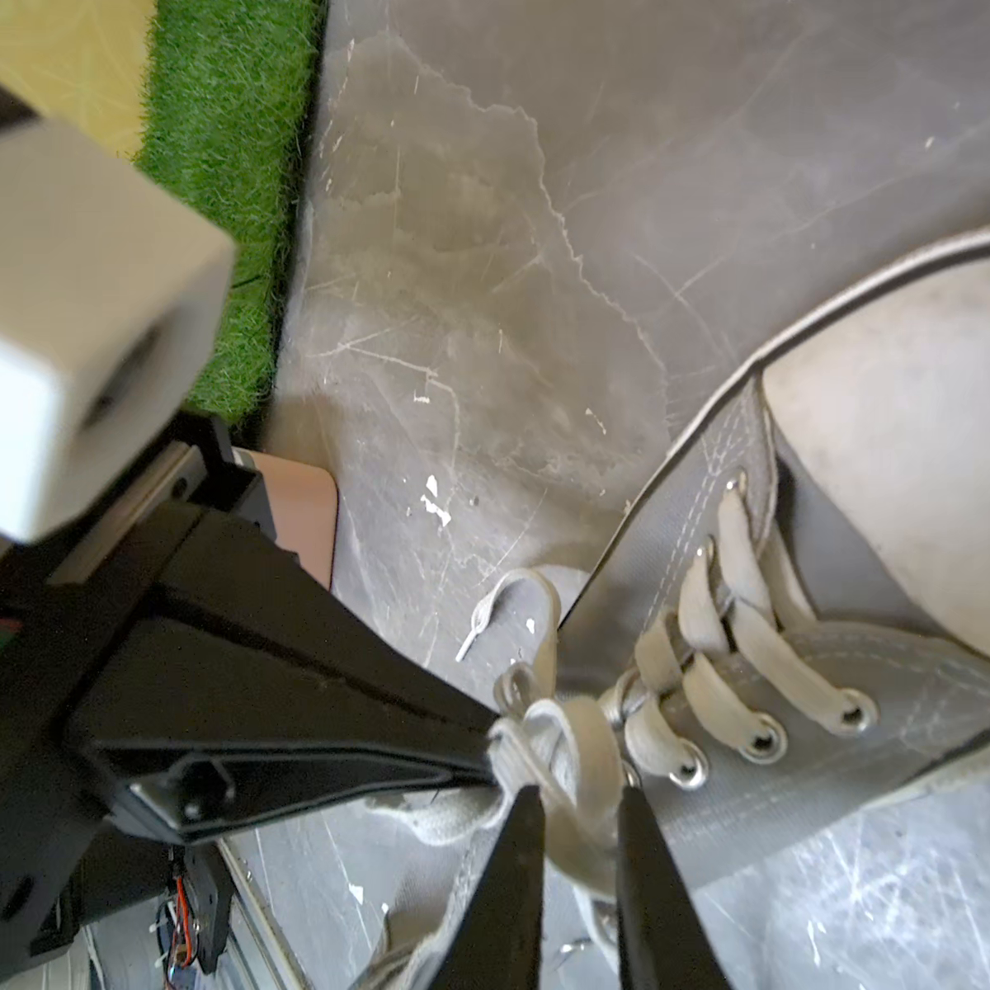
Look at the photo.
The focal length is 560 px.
the shoe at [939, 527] L/R of the jaws - Right.
forward end effector travel left to the shoe - 1.8 centimetres.
Vertical TCP aim correction toward the shoe (wrist cam) - Up.
